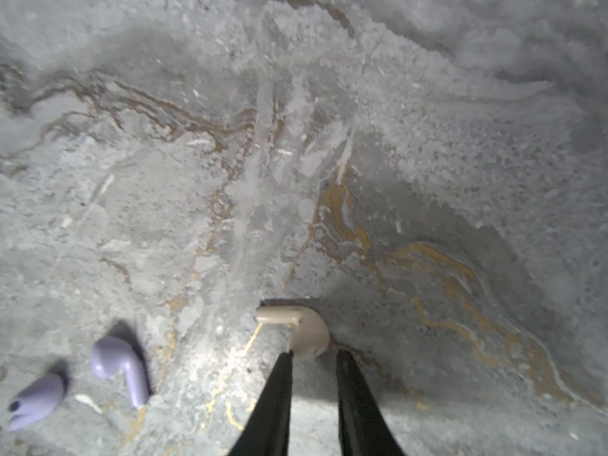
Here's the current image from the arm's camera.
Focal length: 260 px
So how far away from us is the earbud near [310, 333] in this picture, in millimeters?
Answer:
107
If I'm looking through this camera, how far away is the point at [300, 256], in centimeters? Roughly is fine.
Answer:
11
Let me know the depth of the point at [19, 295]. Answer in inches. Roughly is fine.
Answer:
5
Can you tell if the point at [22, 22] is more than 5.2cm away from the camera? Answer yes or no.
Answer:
yes
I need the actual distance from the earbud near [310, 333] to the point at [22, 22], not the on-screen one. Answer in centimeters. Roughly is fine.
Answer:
19
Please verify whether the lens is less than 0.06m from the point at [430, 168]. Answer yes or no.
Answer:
no
